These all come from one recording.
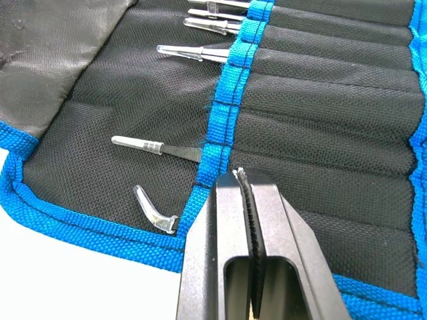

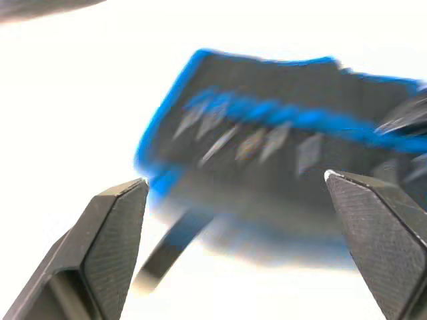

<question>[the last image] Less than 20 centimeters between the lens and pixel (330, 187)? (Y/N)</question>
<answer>Y</answer>
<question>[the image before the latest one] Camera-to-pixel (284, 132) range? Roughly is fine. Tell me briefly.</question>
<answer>Maybe 11 centimeters.</answer>
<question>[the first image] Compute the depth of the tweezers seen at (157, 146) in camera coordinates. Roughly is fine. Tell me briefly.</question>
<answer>Around 11 centimeters.</answer>
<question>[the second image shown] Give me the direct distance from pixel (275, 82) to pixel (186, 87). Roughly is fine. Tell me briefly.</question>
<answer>About 7 centimeters.</answer>
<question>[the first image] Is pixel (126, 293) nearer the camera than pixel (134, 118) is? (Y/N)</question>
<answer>Y</answer>
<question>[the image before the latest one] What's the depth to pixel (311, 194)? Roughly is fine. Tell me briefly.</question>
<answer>10 centimeters, roughly.</answer>
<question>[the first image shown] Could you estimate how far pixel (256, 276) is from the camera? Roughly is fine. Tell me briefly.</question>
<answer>Pixel (256, 276) sits about 6 centimeters away.</answer>
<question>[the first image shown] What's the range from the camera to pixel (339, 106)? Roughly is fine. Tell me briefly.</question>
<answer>Roughly 11 centimeters.</answer>
